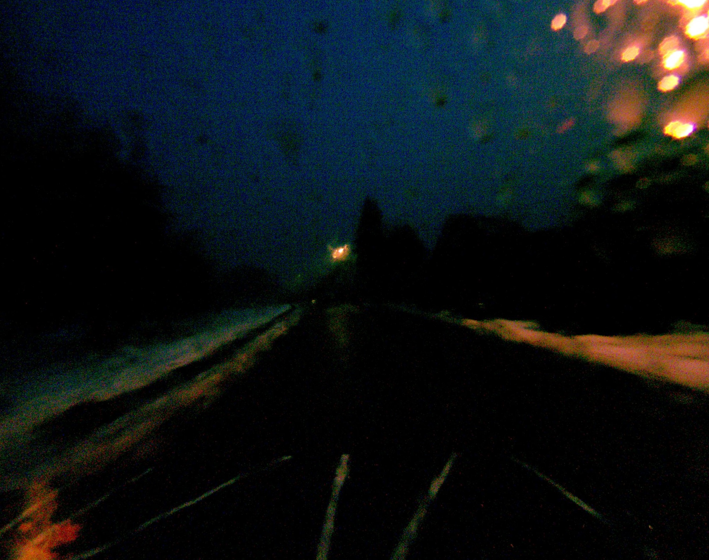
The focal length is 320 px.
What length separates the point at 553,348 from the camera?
8.09 metres

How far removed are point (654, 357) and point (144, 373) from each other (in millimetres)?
10835

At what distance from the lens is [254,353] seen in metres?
8.17

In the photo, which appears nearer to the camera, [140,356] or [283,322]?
[140,356]

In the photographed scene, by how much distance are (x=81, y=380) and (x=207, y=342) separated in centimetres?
359

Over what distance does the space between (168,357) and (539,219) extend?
8.70 metres

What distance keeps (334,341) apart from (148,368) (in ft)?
17.5

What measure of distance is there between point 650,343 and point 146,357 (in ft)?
43.7

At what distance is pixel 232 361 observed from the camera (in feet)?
25.1

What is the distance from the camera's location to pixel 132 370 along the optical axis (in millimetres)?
6744

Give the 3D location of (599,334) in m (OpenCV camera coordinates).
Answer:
(6.79, 1.54, 9.20)

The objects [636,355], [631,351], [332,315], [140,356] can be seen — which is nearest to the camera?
[636,355]

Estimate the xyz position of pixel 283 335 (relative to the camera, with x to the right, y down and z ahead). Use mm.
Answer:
(-2678, 2056, 11773)

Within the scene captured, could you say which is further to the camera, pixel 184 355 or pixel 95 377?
pixel 184 355

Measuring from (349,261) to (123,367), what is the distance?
65.7 metres

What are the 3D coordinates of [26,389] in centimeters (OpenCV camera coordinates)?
(-672, 224, 631)

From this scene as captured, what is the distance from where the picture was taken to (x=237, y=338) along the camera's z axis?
1055 cm

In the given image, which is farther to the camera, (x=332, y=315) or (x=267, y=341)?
(x=332, y=315)

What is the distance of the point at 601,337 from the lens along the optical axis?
10479 millimetres

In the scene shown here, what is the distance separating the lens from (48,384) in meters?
6.38

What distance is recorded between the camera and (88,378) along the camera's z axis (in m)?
6.49

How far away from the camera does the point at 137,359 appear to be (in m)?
7.97

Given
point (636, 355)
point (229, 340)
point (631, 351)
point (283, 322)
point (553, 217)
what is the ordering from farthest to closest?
1. point (283, 322)
2. point (229, 340)
3. point (631, 351)
4. point (636, 355)
5. point (553, 217)
